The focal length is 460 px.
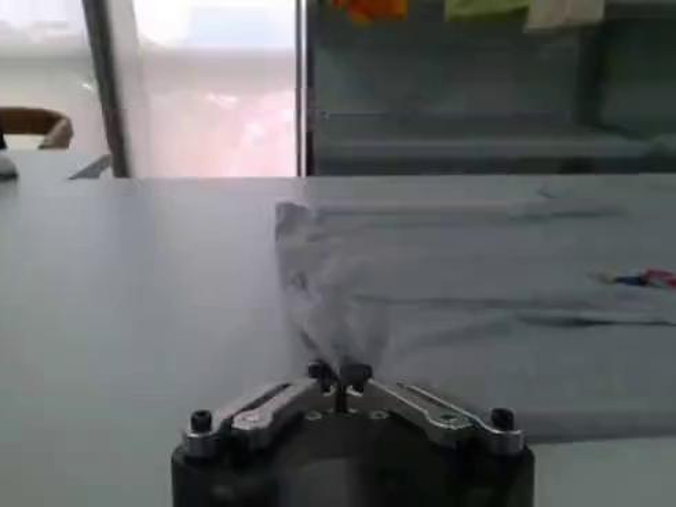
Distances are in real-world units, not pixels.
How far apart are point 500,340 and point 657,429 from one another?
3.38 inches

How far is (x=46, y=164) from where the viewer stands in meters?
0.684

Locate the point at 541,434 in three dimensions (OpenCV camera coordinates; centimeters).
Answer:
(10.4, 9.3, 24.0)

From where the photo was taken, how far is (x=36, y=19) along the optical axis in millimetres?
1496

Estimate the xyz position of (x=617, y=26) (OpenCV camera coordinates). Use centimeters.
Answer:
(83.6, -68.0, 141.8)

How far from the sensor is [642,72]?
1424mm

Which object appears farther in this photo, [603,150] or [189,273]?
[603,150]

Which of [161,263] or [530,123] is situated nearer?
[161,263]

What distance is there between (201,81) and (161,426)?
1606 millimetres

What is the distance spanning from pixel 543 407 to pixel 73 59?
186.0 cm

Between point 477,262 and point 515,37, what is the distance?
1329 mm

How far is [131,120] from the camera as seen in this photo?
165.8 cm

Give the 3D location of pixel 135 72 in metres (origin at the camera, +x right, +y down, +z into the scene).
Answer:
(-0.733, -0.656, 1.589)

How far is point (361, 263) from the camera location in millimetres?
402

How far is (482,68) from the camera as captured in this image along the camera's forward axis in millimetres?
1480

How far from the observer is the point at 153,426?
0.763ft

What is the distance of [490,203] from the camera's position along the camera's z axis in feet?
1.848

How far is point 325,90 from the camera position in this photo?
4.743ft

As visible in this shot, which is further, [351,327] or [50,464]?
[351,327]

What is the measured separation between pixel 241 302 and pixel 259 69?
1.456 meters

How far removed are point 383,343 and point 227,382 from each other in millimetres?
96

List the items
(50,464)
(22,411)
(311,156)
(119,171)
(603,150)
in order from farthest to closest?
(119,171)
(603,150)
(311,156)
(22,411)
(50,464)

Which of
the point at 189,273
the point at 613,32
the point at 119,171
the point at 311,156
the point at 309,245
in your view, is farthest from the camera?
the point at 119,171
